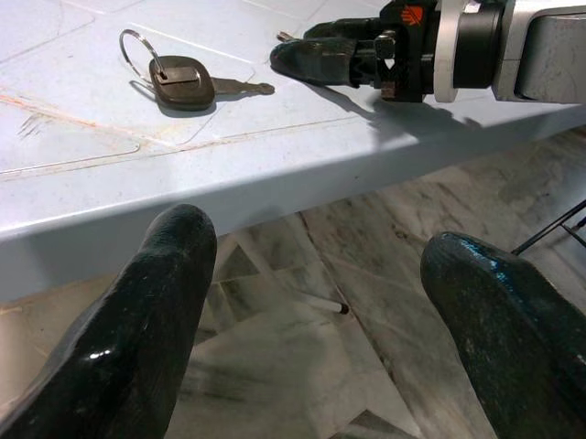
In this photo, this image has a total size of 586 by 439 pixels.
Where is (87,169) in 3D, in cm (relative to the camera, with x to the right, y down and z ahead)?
(-9.0, -2.0, 16.1)

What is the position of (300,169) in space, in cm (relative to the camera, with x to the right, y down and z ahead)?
(0.3, -2.6, 20.3)

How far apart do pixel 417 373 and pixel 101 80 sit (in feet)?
3.090

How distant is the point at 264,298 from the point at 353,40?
0.781 meters

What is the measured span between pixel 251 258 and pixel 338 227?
305mm

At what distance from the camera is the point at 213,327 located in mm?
871

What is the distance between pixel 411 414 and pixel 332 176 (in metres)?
0.837

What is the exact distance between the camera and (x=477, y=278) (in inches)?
3.00

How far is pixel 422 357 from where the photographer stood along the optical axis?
3.086 ft

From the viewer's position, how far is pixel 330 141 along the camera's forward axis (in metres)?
0.221

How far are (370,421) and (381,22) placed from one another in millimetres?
856

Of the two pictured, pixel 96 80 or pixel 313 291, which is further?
pixel 313 291

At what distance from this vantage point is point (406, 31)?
0.679 feet

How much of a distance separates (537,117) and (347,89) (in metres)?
0.192

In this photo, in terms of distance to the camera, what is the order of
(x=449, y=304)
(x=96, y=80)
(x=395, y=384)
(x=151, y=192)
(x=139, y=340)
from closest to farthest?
1. (x=139, y=340)
2. (x=449, y=304)
3. (x=151, y=192)
4. (x=96, y=80)
5. (x=395, y=384)

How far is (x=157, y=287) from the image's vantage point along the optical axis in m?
0.065

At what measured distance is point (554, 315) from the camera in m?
0.061

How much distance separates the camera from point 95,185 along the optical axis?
0.157 meters

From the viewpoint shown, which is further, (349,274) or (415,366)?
(349,274)

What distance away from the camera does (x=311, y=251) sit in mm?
1058

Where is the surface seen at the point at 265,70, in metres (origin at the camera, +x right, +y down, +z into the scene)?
(-0.020, -0.101, 0.256)

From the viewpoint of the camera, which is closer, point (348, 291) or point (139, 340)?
point (139, 340)

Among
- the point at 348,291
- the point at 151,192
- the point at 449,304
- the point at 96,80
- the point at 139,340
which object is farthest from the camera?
the point at 348,291
